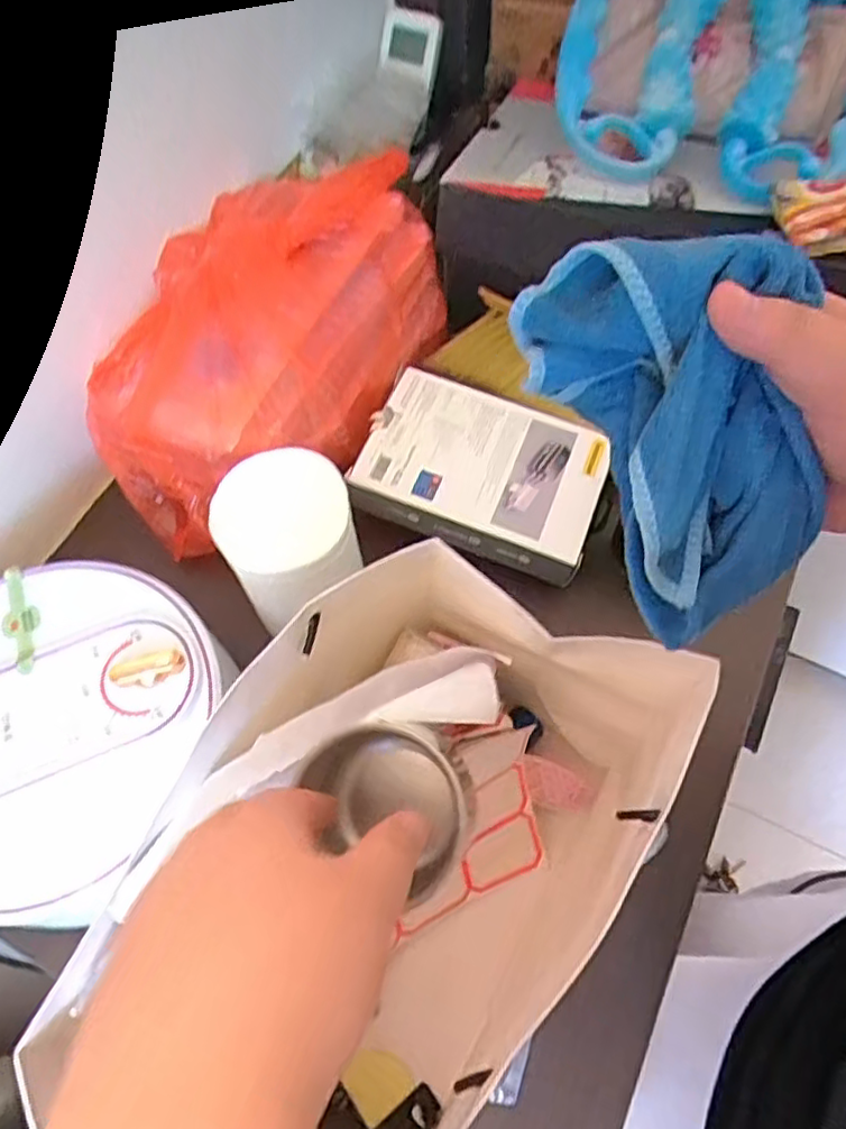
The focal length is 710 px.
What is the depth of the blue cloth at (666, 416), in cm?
24.8
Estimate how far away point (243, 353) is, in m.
0.463
